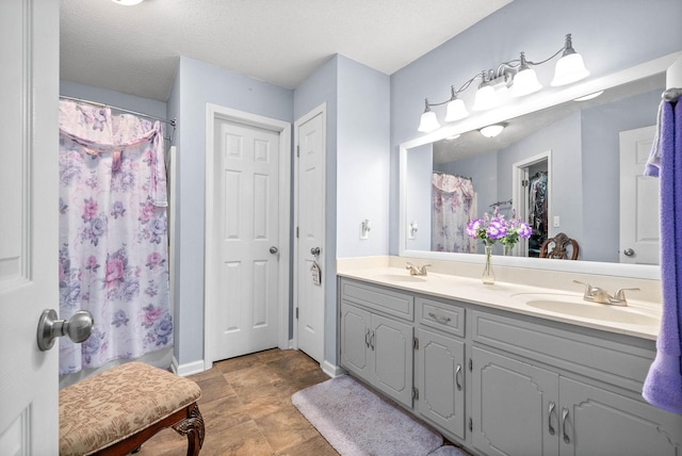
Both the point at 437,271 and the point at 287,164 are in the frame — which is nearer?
the point at 437,271

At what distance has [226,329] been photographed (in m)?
2.61

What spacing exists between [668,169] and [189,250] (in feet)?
8.53

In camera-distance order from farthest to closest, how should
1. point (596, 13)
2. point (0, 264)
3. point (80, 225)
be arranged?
1. point (80, 225)
2. point (596, 13)
3. point (0, 264)

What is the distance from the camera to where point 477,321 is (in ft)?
4.53

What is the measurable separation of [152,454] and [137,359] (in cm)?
106

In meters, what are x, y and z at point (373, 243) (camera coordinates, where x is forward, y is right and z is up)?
(2.52, 0.27, -0.13)

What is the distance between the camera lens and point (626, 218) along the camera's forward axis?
137cm

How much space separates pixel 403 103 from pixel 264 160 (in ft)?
4.34

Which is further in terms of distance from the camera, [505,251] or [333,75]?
[333,75]

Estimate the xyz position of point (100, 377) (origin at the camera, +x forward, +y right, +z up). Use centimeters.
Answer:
(131, -104, -65)

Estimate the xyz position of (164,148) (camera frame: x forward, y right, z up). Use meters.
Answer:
(2.78, -1.62, 0.73)

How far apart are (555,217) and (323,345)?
5.96ft

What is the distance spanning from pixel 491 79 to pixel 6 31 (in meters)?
2.14

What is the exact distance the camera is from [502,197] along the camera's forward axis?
1.88m

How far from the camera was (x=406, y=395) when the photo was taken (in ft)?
5.66

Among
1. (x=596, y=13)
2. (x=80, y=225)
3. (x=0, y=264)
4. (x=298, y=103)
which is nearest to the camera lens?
(x=0, y=264)

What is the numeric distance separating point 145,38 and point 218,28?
0.56 meters

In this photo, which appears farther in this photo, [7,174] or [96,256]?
[96,256]

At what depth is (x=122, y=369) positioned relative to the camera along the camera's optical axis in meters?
1.39

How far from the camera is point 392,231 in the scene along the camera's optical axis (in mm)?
2588

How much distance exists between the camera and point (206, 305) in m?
2.39

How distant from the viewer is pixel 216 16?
1935mm
